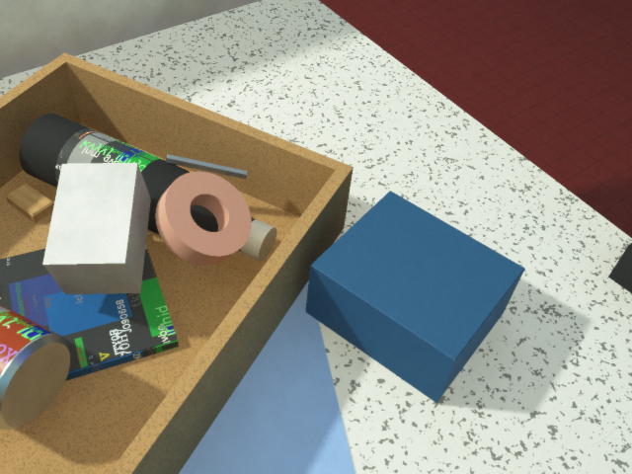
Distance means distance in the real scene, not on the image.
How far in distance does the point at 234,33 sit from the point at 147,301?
16.22 inches

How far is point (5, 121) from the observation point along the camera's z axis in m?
0.576

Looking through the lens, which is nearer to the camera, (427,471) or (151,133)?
(427,471)

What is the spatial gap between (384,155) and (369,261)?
20.5cm

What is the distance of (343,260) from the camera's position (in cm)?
49.9

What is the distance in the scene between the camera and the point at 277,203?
0.607 m

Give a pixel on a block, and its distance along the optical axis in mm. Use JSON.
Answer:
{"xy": [31, 202], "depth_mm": 577}

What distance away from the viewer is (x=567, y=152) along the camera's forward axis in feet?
5.412

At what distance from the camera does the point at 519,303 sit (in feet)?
1.847

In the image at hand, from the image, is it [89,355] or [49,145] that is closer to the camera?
[89,355]

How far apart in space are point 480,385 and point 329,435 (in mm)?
125

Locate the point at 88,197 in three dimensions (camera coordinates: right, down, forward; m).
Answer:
(-0.164, -0.029, 0.478)

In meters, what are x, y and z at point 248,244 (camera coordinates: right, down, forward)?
(-0.054, 0.006, 0.530)

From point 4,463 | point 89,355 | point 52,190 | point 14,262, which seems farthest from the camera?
point 52,190

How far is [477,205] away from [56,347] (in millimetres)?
396

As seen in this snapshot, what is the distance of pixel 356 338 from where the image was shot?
512 millimetres

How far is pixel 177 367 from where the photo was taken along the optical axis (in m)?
0.495

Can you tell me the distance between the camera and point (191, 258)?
0.490 m
